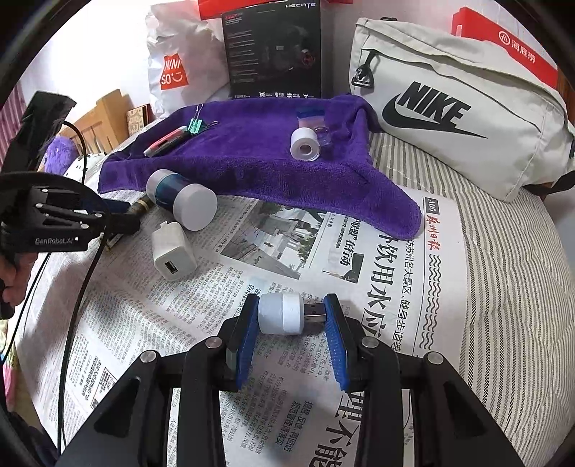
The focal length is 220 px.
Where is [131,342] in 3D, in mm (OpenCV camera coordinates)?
(-105, 64, 106)

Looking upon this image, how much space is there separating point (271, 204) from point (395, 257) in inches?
4.22

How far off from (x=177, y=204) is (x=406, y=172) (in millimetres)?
229

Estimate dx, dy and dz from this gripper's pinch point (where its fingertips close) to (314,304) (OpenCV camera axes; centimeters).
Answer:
(1.1, -0.4, -1.4)

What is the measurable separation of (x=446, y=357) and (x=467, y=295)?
49mm

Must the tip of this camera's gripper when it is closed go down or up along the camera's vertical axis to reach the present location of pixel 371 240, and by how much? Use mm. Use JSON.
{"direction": "up", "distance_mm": 39}

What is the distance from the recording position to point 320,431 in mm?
78

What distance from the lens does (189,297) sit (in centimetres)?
13.1

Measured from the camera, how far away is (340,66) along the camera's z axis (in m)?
0.351

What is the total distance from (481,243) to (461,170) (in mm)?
122

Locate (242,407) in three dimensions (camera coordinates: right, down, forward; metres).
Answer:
(-0.025, 0.082, 0.087)

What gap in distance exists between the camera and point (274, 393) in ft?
0.300

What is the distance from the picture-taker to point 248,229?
0.168m

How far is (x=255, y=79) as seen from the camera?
1.201 ft

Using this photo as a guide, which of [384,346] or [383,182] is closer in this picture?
[384,346]

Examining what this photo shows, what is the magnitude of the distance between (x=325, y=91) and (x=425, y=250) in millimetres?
392

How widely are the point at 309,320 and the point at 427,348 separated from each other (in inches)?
2.85

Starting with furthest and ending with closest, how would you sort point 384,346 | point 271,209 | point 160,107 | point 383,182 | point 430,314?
point 160,107
point 271,209
point 383,182
point 430,314
point 384,346

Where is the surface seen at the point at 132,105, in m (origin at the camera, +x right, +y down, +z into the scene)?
(-0.695, -0.601, 0.627)

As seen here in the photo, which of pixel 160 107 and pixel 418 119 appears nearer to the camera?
pixel 418 119

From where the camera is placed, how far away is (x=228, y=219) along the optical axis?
176 millimetres

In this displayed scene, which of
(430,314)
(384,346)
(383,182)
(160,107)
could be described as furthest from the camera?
(160,107)

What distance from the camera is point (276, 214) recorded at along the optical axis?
17.7 centimetres

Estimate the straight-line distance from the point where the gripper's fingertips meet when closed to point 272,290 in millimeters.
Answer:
16

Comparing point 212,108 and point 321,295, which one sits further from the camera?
point 212,108

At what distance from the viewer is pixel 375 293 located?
0.416ft

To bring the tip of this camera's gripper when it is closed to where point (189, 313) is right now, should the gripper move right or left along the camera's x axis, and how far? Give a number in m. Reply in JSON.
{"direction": "left", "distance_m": 0.065}
